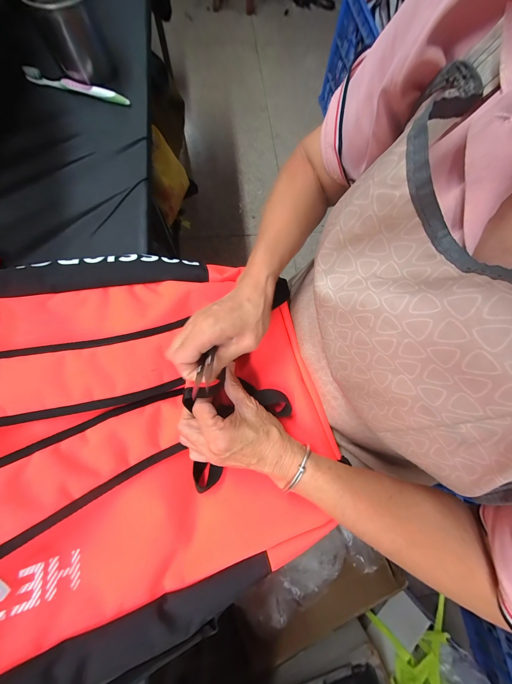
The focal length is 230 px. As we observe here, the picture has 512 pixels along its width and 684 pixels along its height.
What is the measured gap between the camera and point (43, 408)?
24.8 cm

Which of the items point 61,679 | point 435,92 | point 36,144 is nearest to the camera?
point 435,92

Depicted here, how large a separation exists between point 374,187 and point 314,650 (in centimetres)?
91.7

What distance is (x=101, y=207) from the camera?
0.363 metres

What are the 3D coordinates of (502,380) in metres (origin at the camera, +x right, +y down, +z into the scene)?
(0.123, 0.019, 0.117)

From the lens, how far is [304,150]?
0.296 meters

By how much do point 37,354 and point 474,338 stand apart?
0.379 meters

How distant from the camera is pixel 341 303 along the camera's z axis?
0.565 feet

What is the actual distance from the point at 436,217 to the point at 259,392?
229 mm

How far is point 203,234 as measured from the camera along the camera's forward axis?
1.182 m

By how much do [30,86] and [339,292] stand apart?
67.5 centimetres

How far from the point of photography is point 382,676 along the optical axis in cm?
46.6

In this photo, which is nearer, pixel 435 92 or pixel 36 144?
pixel 435 92

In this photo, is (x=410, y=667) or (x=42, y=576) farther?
(x=410, y=667)

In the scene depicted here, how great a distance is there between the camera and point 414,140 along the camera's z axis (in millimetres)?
130

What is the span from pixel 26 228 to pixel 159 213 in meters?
0.442

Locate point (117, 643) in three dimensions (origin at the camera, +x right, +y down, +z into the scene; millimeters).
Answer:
(-127, 277, 216)

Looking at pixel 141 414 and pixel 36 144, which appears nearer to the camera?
pixel 141 414

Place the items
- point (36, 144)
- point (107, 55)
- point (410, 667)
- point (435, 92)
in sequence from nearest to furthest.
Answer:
1. point (435, 92)
2. point (36, 144)
3. point (107, 55)
4. point (410, 667)

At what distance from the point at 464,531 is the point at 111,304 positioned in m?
0.435

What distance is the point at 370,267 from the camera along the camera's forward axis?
17.2 cm

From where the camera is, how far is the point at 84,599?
226mm

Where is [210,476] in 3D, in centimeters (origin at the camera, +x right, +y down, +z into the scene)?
(-5.5, 16.3, 28.3)
